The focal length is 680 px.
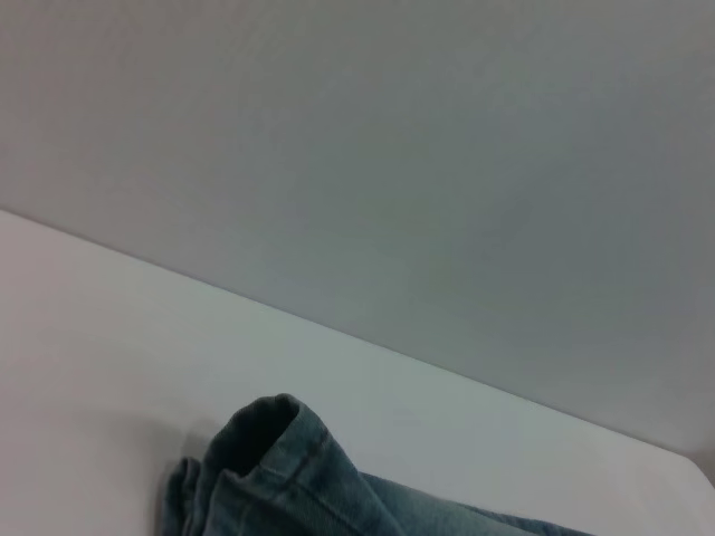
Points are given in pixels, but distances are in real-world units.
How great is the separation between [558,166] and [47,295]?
0.869ft

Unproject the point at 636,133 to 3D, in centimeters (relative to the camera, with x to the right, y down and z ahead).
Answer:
(15.1, -7.3, 36.2)

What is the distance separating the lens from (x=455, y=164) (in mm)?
355

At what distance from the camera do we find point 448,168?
35.6cm

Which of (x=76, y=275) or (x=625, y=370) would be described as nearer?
(x=76, y=275)

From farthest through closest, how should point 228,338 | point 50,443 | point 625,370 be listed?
point 625,370 > point 228,338 > point 50,443

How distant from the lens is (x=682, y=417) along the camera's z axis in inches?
23.33

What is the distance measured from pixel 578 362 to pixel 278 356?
246 millimetres

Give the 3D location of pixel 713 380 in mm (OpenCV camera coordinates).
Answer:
(295, 89, 559)

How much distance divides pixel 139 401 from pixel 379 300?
0.171 m

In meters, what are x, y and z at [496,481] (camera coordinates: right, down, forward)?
(0.093, 0.135, 0.437)

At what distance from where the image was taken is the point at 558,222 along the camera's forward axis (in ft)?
1.317

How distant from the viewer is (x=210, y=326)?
36.7 cm

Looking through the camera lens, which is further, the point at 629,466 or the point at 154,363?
the point at 629,466

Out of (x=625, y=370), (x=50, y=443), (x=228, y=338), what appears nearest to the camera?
(x=50, y=443)

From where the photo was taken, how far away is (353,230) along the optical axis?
37.8 cm

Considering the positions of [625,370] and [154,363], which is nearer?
[154,363]

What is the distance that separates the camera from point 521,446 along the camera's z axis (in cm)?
49.3

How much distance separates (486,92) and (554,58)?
33mm

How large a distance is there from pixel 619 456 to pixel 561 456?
107 mm

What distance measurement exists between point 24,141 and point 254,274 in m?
0.137

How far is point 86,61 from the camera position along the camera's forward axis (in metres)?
0.281

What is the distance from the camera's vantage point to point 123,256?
36.1 cm
